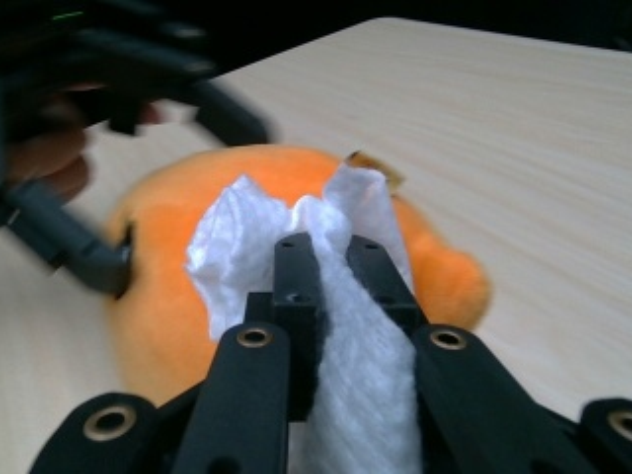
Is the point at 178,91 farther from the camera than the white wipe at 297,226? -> yes
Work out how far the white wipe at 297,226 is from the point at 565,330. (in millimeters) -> Just about 168 mm.
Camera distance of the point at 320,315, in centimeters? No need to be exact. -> 8 cm, roughly.
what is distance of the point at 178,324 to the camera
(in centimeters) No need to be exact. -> Roughly 10 cm from the viewpoint.
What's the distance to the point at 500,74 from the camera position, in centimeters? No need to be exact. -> 44 cm from the camera.
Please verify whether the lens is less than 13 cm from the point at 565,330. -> no
